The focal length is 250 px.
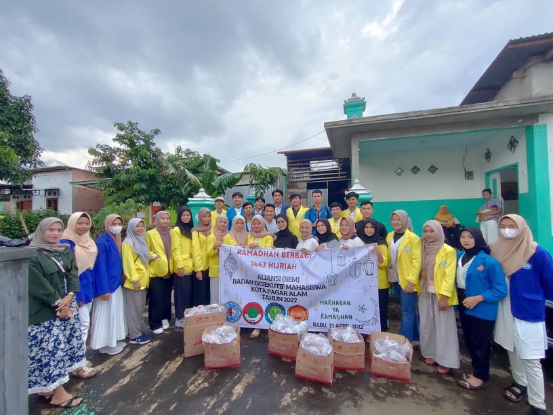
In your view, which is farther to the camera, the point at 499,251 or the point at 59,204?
the point at 59,204

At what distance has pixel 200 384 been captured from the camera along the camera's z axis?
7.80 feet

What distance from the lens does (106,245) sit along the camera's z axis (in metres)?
2.87

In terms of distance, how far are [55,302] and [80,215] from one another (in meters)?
0.93

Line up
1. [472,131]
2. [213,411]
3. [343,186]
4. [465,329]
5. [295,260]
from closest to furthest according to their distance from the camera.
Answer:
1. [213,411]
2. [465,329]
3. [295,260]
4. [472,131]
5. [343,186]

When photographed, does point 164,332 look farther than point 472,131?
No

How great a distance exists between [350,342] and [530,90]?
7292 mm

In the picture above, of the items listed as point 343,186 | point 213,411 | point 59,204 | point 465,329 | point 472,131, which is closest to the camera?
point 213,411

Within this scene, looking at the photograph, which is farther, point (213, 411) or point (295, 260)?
point (295, 260)

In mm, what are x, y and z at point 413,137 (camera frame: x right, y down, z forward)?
(2885, -1474, 5359)

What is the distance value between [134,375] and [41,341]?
2.97 ft

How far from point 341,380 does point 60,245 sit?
9.36ft

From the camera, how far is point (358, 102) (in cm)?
739

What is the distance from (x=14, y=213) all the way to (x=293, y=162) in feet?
40.1

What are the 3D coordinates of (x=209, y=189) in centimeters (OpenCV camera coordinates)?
(-215, -57, 814)

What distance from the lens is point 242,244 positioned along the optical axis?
11.6ft

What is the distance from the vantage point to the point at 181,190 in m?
9.14

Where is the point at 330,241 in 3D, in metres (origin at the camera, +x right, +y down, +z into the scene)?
(0.72, 0.45, 3.42)

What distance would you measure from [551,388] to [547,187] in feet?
13.5

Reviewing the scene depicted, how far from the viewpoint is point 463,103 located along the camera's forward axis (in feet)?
27.4

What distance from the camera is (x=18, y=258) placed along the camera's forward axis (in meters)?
1.60

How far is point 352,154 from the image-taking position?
562cm

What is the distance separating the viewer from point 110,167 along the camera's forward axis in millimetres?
8836
